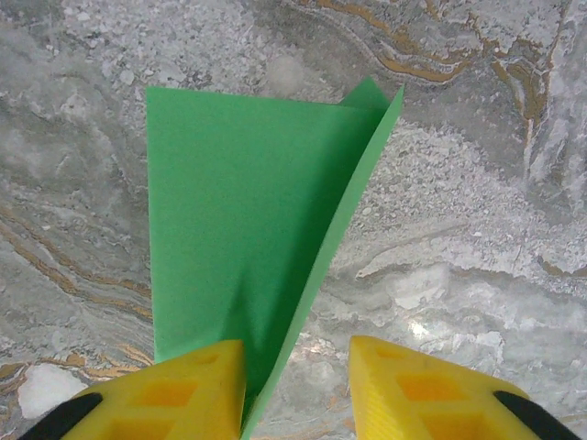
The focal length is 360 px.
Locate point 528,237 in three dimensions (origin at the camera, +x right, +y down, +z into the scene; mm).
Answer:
(96, 7, 146)

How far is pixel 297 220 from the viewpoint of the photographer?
118mm

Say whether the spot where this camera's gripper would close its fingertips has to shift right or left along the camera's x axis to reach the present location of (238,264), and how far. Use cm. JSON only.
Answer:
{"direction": "left", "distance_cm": 2.0}

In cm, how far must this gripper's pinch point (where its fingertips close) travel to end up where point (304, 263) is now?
3.5

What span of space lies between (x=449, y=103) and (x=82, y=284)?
0.457 ft

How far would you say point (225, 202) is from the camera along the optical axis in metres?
0.11

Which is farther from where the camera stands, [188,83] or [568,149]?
[568,149]

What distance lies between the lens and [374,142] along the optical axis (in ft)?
0.40

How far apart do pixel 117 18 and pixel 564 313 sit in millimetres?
205

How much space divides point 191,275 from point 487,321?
0.12 metres

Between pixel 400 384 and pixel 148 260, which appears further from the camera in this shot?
pixel 148 260

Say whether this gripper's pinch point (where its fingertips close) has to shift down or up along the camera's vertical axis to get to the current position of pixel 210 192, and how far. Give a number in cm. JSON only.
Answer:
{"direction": "up", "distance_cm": 4.4}

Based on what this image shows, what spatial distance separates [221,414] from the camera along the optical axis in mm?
67

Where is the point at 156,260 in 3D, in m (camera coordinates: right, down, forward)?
(-0.044, 0.013, 0.114)

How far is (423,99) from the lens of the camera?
0.415 ft

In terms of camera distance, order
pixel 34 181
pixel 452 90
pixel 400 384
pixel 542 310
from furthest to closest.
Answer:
1. pixel 542 310
2. pixel 452 90
3. pixel 34 181
4. pixel 400 384

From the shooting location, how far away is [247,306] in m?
0.12

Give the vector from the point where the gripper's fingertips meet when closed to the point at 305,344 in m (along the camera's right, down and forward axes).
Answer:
(0.003, 0.010, 0.039)

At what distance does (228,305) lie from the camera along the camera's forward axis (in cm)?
11.9

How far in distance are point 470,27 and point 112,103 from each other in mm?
123

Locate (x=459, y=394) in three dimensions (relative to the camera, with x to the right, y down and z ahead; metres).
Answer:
(0.030, 0.032, 0.064)

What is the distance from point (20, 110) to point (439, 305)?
156 millimetres

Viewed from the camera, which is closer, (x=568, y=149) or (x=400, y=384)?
(x=400, y=384)

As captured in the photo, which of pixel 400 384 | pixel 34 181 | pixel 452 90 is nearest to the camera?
pixel 400 384

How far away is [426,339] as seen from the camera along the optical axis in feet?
0.47

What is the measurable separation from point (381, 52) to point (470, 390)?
10.4 centimetres

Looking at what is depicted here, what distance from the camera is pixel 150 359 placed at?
4.75 inches
